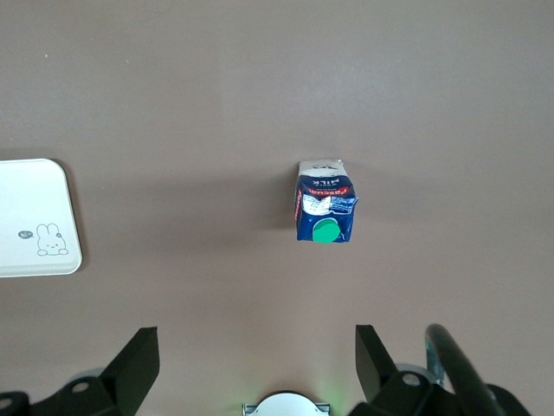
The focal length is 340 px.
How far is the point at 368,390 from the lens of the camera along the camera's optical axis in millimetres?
128

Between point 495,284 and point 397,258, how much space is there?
0.657ft

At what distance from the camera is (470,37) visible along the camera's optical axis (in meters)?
0.54

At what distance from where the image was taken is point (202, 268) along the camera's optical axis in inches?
25.22

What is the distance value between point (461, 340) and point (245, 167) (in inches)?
21.64

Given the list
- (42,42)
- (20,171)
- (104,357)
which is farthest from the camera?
(104,357)

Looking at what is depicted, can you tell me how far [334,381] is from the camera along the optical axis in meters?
0.70

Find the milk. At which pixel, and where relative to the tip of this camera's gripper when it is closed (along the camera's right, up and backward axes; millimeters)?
[325,212], offset (65, 56, -235)

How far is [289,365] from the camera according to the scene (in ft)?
2.26

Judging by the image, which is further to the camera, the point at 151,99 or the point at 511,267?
the point at 511,267

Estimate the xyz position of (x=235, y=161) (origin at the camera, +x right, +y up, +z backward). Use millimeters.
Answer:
(-77, 84, -591)

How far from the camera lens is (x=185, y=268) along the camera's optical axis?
64.1cm

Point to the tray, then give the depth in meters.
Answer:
(35, 217), 0.616 meters

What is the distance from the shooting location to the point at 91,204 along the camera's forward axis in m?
0.61

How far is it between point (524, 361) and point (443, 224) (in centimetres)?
35.4

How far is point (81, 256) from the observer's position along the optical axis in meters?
0.64

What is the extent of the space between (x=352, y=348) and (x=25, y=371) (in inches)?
27.28

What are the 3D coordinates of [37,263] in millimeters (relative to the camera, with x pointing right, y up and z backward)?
(-464, -103, -638)

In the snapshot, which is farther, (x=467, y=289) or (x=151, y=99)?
(x=467, y=289)
